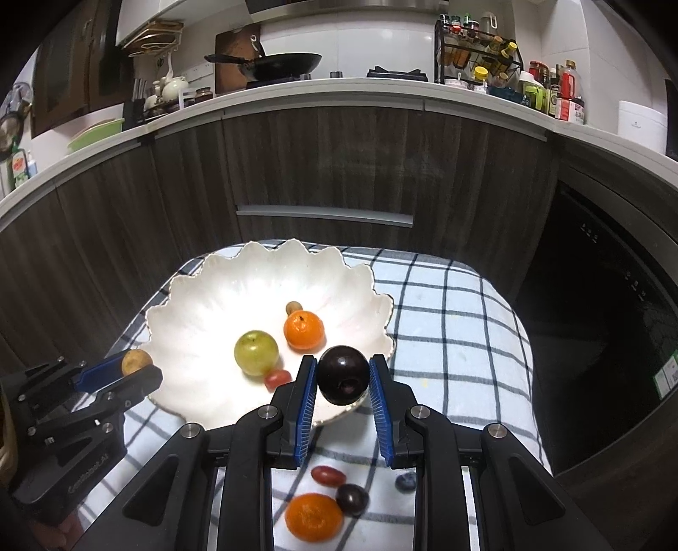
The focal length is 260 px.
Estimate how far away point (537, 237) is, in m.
0.600
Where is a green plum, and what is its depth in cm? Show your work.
Location: (255, 351)
Edges: (243, 334), (270, 371)
Span in pixels = √((270 − 243)² + (371 − 334)²) = 46 px
Real span ≈ 4.6 cm
Distance from the camera = focal length × real span / span in pixels = 260 × 4.6 / 46 = 26.0 cm
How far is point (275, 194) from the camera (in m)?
0.749
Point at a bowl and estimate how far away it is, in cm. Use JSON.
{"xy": [241, 293], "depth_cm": 35.0}
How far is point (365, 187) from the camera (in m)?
0.682
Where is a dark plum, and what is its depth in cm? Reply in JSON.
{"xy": [342, 366], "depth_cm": 11.0}
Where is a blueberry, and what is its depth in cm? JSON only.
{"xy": [406, 482], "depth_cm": 16.8}
